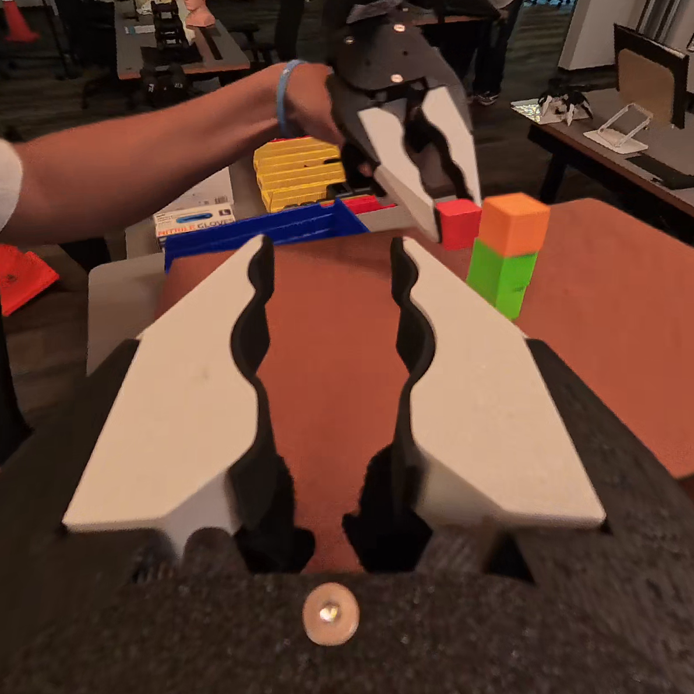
Depth reading at the spot at pixel (657, 502), in inches? Tell me briefly.
Answer:
About 2.7 inches from the camera.
What's the depth to the spot at pixel (319, 392), in inches? Answer in a sentence.
Answer:
That's 9.3 inches.
What's the depth to the spot at pixel (423, 57), in inches? Answer in a sentence.
Answer:
The depth is 12.2 inches.
the depth at the spot at pixel (571, 186), in inches? Tell me briefly.
Answer:
122.0 inches.
depth of the spot at pixel (589, 117)
(in inches) Tell me briefly.
Answer:
83.7 inches.
